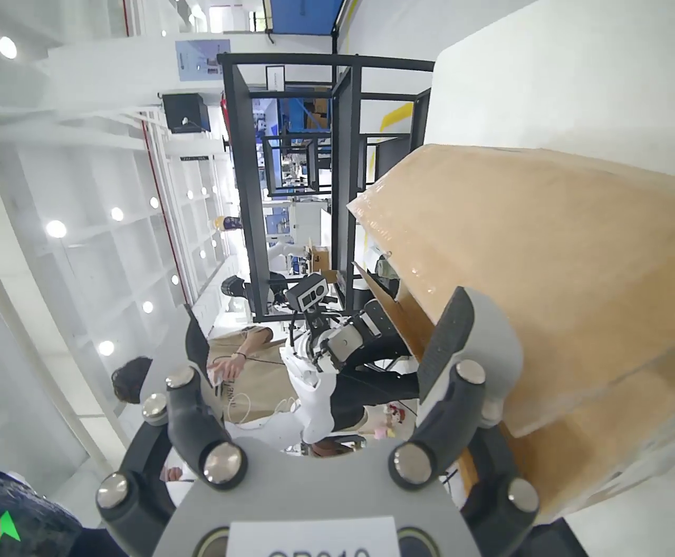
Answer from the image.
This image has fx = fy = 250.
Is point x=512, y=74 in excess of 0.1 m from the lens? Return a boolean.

true

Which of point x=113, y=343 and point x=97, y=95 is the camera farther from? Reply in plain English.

As for point x=113, y=343 and point x=97, y=95, the farther away is point x=113, y=343.

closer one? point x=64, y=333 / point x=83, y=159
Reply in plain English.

Looking at point x=64, y=333 and point x=83, y=159, what sits nearer the lens is point x=64, y=333.

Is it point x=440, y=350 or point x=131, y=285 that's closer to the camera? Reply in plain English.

Of the two, point x=440, y=350 and point x=131, y=285, the one nearest the camera is point x=440, y=350.

